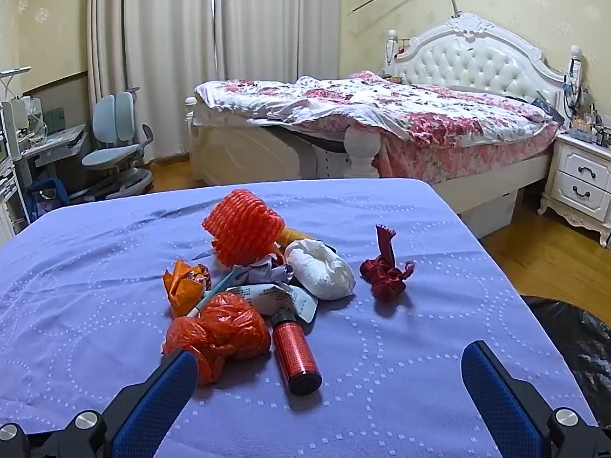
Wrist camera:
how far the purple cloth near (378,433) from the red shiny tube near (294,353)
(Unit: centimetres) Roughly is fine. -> 8 centimetres
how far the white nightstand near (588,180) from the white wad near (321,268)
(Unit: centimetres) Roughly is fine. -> 202 centimetres
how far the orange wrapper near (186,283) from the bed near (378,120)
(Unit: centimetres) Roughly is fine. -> 64 centimetres
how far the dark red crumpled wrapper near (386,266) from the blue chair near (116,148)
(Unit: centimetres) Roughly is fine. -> 245 centimetres
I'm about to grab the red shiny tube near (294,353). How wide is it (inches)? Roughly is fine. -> 1 inch
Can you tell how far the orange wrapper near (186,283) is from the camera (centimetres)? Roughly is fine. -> 26 centimetres
